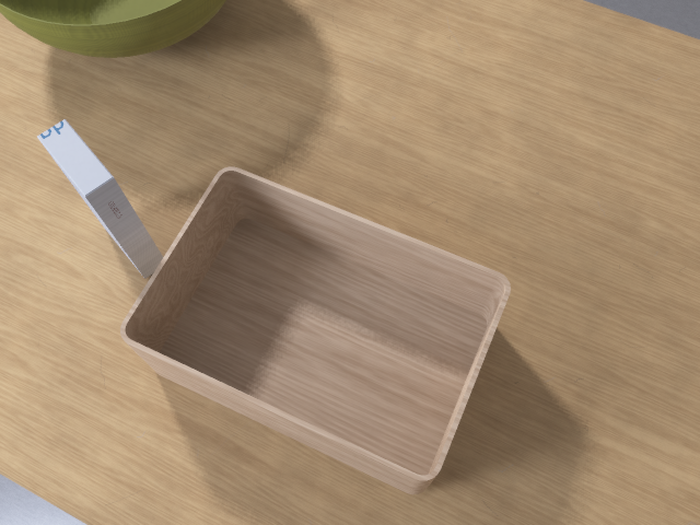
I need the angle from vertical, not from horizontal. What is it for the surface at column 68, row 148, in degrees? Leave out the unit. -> 90
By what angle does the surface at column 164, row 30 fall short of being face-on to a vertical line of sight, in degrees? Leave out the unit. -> 78
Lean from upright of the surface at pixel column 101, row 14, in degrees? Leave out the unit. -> 90
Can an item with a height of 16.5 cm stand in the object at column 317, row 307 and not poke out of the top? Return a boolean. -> False
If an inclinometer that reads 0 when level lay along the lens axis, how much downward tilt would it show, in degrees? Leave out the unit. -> 65
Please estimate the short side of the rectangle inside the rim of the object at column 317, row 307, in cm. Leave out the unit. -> 14.6
